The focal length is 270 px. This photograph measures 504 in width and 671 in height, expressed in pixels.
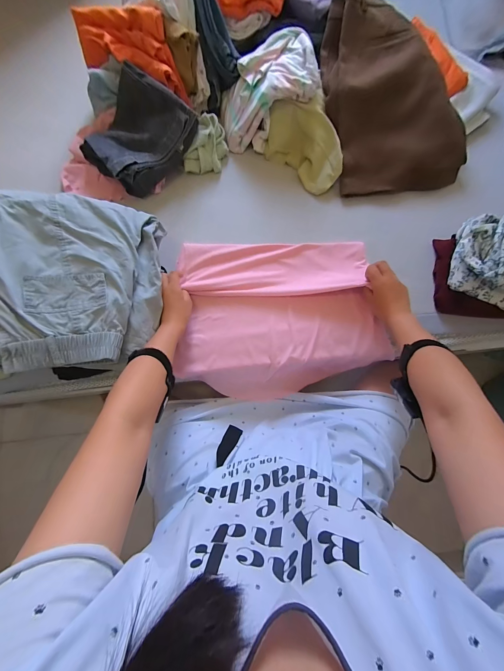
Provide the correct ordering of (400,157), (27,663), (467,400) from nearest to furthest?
(27,663)
(467,400)
(400,157)

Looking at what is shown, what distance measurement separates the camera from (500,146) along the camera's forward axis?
631 mm

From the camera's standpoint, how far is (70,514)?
235 millimetres

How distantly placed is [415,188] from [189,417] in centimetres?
73.4

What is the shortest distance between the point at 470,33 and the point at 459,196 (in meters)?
0.494

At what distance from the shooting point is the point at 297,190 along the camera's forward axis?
0.661 m

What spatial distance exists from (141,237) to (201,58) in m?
0.469

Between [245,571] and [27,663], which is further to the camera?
[245,571]

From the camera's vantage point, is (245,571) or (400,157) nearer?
(245,571)

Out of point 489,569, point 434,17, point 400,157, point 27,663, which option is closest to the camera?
point 27,663

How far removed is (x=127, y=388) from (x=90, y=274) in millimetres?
219

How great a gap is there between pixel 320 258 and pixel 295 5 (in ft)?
1.816

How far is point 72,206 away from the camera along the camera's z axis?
45.8 cm

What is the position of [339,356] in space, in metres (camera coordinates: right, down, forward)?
(0.186, 0.043, 0.564)

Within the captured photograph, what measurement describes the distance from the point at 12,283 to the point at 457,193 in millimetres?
890

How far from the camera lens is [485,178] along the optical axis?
1.986ft

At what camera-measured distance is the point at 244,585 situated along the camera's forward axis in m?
0.226

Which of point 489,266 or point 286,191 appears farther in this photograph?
point 286,191

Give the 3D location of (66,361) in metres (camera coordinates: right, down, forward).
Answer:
(-0.288, 0.040, 0.416)

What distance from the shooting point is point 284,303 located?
0.589 m

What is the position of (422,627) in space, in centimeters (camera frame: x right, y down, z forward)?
(11.4, 19.4, 17.8)

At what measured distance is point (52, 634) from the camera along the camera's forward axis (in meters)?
0.158

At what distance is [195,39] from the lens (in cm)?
57.2
